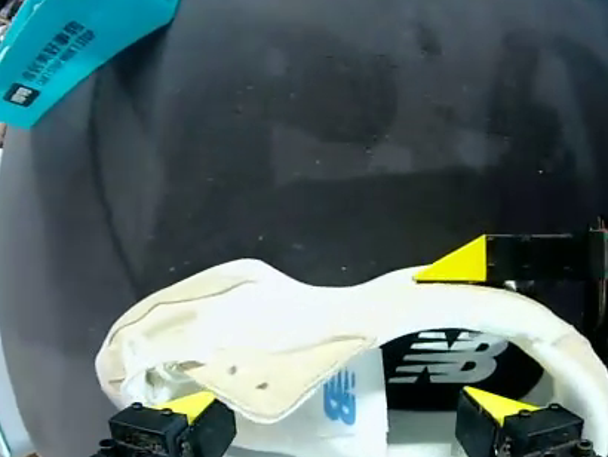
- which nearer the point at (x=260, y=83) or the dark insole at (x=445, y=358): the dark insole at (x=445, y=358)
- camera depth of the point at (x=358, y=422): 100 millimetres
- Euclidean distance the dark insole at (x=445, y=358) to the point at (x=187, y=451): 120 millimetres
